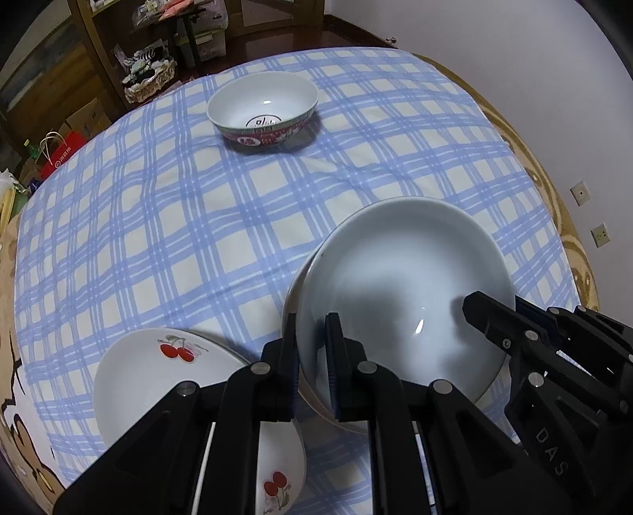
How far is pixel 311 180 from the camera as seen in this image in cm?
21.2

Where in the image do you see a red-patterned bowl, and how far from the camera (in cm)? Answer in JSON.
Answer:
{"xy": [262, 111], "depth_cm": 24.6}

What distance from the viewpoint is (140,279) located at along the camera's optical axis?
188 mm

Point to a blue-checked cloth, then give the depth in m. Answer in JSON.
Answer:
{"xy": [197, 221], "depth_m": 0.201}

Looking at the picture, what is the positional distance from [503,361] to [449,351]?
3.7cm

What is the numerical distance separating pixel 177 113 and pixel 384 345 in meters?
0.359

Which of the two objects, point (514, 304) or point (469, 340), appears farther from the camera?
point (469, 340)

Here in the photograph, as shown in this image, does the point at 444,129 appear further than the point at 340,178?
Yes

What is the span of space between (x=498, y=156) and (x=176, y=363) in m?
0.441

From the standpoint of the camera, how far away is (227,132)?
0.630 ft

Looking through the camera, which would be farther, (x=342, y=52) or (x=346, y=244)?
(x=342, y=52)

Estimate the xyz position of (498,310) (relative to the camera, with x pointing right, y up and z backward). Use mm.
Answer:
(90, -25, -92)

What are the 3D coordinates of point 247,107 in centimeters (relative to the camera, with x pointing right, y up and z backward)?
(-7.7, 17.6, -23.8)

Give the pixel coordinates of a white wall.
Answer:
(514, 59)

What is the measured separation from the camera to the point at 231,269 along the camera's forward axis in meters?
0.191

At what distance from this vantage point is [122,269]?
189 millimetres

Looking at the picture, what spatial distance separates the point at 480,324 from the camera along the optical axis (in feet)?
0.338

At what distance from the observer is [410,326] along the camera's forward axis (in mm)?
138

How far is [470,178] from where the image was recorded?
22.9cm
